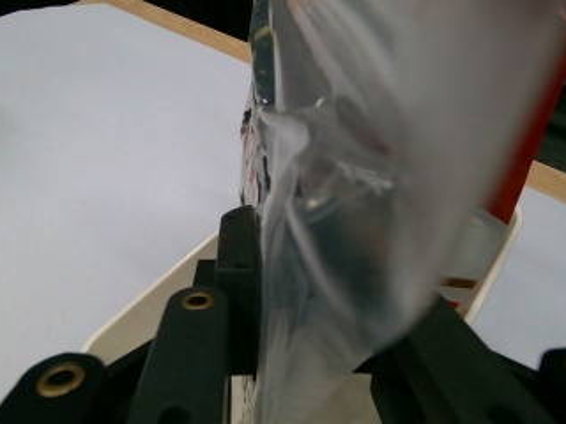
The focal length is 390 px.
Could you tell me how far apart the point at (181, 166) and the point at (23, 110) really are?
Options: 0.34 m | 0.20 m
0.20 m
How far does the point at (137, 50) lie from the point of view of this shot?
Options: 0.31 m | 0.50 m
0.50 m
Give the depth of the point at (181, 166) relative to the camera.
Options: 0.20 m | 0.36 m
0.36 m
